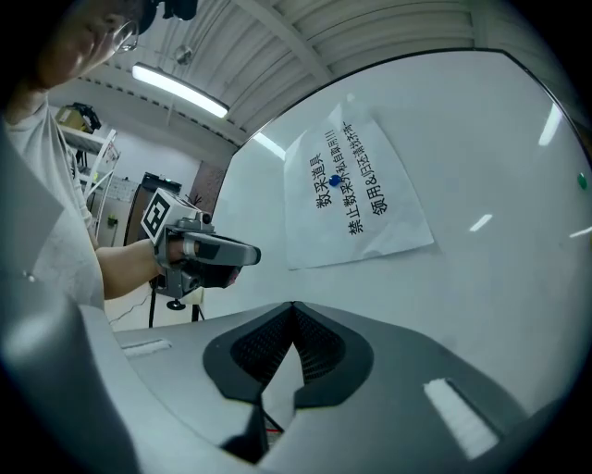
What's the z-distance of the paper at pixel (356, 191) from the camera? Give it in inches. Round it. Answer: About 7 in from the camera.
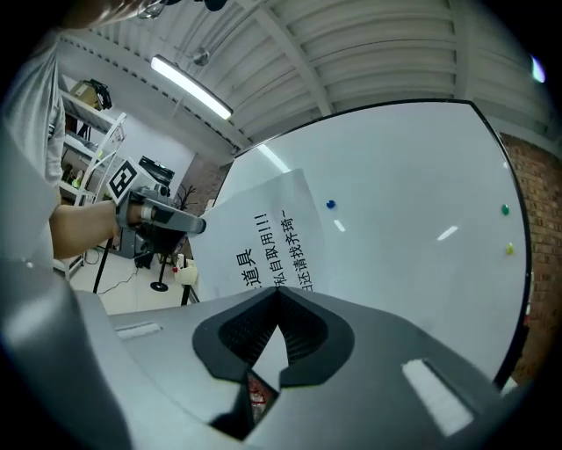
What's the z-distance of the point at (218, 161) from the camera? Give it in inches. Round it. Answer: About 94 in from the camera.
